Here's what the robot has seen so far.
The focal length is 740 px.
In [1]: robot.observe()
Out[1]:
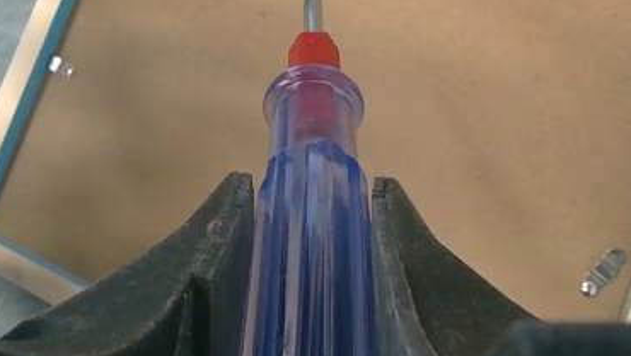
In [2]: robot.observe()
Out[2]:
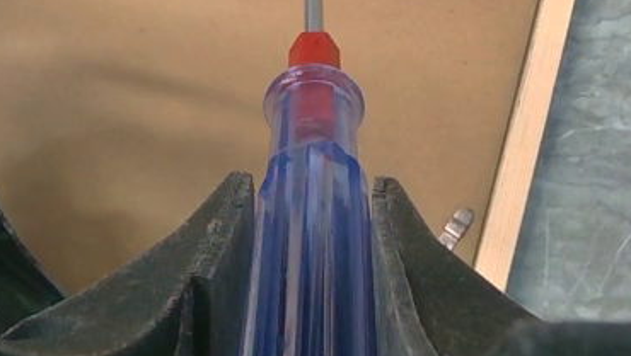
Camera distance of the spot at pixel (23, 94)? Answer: approx. 41.2 cm
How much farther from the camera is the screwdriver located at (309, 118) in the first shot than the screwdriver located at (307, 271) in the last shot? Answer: 3.5 cm
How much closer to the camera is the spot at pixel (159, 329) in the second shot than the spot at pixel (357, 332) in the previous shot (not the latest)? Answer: 4.8 cm
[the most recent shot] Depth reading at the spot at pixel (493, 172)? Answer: approx. 34.5 cm
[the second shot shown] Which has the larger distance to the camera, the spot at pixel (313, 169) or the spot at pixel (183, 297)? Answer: the spot at pixel (313, 169)
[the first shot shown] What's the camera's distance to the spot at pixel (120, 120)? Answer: approx. 39.0 cm
